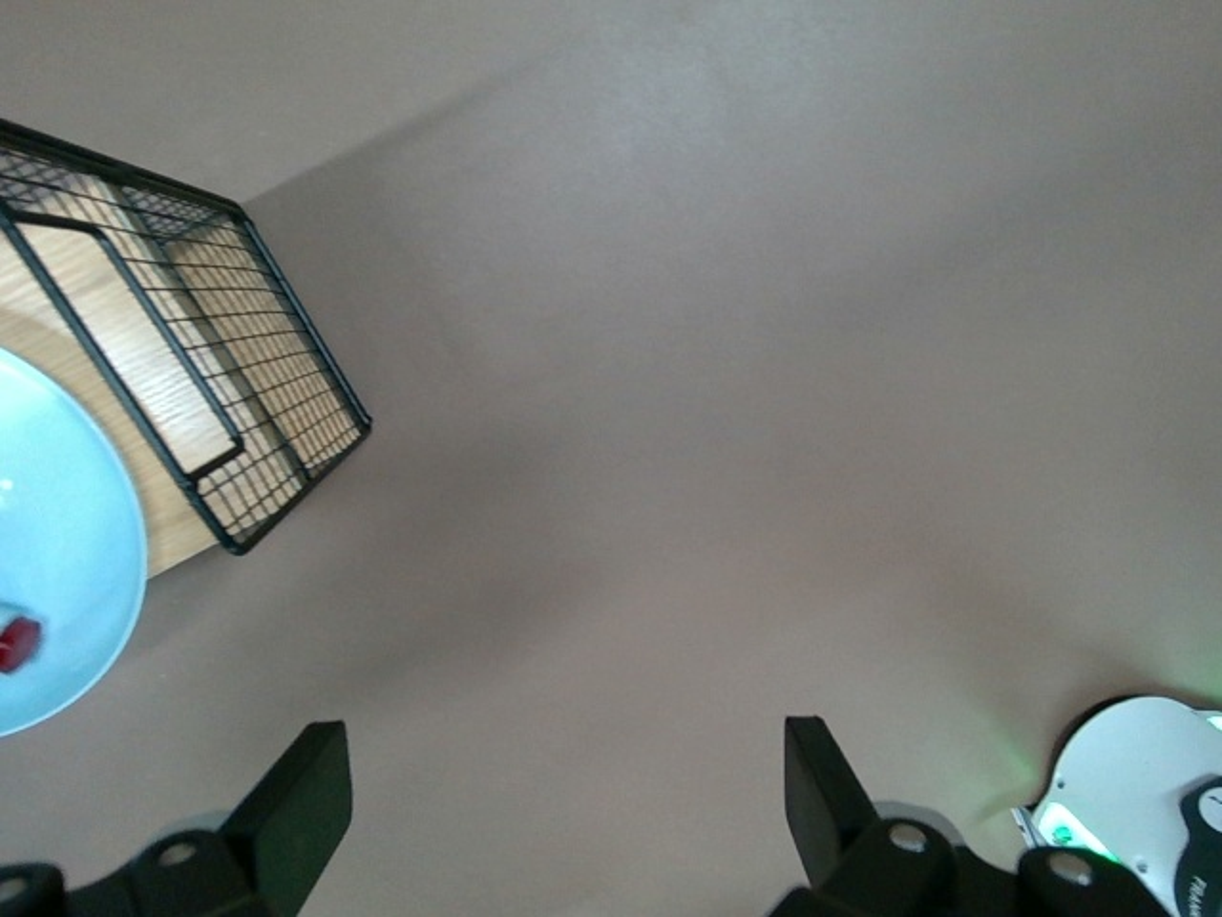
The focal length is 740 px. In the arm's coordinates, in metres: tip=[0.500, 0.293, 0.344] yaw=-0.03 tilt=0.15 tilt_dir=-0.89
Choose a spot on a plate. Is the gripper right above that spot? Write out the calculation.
Plate: at (73, 545)
Going straight down, the gripper lands at: (543, 434)
Offset right in the picture ≈ -0.207 m
Offset up in the picture ≈ -0.009 m
Picture right, in the arm's axes = (cos(yaw), sin(yaw)) = (cos(-0.03), sin(-0.03)) = (1.000, -0.030)
Picture up, in the arm's axes = (-sin(yaw), cos(yaw)) = (0.030, 1.000)
Move = offset right * picture right + offset up * picture up = -0.207 * (1.000, -0.030) + (-0.009) * (0.030, 1.000) = (-0.207, -0.003) m
Goal = tip + move = (0.500, 0.293) + (-0.207, -0.003) = (0.293, 0.290) m
Distance to move = sqrt((-0.207)^2 + (-0.003)^2) = 0.207 m
Lined up (within 0.02 m)? 0.207 >= 0.02, so no
